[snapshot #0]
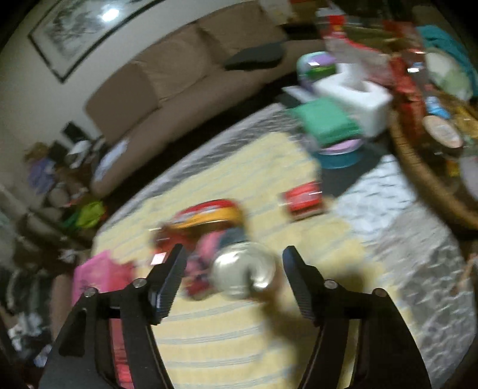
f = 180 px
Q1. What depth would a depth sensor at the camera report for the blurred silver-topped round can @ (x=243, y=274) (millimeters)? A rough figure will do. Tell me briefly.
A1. Roughly 193 mm from the viewpoint.

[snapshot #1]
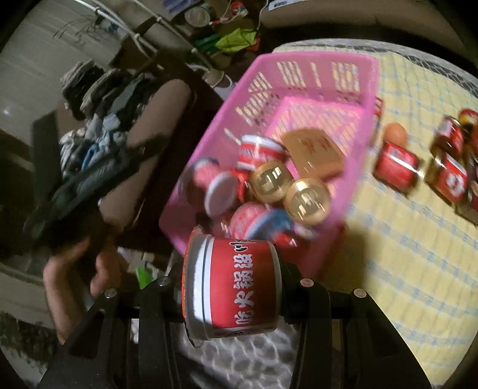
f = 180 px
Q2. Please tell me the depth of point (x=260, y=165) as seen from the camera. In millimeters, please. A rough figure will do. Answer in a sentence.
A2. That's 234 mm.

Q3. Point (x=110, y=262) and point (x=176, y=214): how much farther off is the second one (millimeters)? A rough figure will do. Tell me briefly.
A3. About 108 mm.

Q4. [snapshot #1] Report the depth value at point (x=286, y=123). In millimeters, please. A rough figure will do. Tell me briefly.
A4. Close to 290 mm.

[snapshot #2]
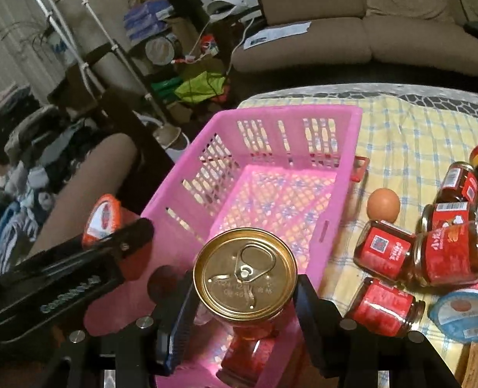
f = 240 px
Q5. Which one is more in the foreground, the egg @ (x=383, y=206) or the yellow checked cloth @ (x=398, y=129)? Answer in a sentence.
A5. The egg is closer.

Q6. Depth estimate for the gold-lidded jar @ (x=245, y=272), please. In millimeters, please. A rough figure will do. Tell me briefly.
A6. Depth: 106 mm.

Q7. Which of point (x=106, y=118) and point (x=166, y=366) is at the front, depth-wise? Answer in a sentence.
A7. That's point (x=166, y=366).

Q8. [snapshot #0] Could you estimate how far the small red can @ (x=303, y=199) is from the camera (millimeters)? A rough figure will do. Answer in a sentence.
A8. The small red can @ (x=303, y=199) sits about 240 mm away.

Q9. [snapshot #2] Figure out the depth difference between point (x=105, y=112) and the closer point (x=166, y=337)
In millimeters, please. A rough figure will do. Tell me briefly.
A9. Just about 646 mm.

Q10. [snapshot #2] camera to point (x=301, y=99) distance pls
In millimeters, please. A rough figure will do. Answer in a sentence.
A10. It's 454 mm away.

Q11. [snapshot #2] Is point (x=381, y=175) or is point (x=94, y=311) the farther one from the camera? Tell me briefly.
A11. Point (x=381, y=175).

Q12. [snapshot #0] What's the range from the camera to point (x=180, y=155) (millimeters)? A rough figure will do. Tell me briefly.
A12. Somewhere near 976 mm.

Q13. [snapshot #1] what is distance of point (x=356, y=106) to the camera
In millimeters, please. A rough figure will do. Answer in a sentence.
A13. The camera is 220 mm from point (x=356, y=106).

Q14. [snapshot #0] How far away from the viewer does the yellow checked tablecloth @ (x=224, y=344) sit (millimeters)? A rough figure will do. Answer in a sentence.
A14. The camera is 211 mm from the yellow checked tablecloth @ (x=224, y=344).

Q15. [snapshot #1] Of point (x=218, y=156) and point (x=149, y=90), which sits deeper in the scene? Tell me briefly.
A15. Point (x=149, y=90).

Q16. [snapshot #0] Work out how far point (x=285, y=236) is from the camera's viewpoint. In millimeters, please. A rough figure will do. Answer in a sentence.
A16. The camera is 272 mm from point (x=285, y=236).

